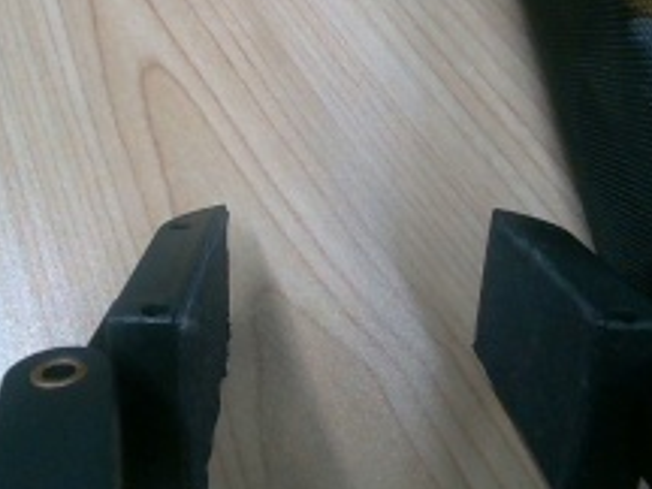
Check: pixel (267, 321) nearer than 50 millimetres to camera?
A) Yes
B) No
B
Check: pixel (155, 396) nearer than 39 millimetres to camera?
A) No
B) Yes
A
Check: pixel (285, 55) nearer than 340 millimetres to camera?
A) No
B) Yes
B
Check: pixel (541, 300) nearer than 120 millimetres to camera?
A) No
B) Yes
B
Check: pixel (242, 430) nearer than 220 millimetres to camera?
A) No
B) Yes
B
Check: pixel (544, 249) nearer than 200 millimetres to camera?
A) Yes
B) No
A
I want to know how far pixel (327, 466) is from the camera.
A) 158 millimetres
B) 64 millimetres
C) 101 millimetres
C
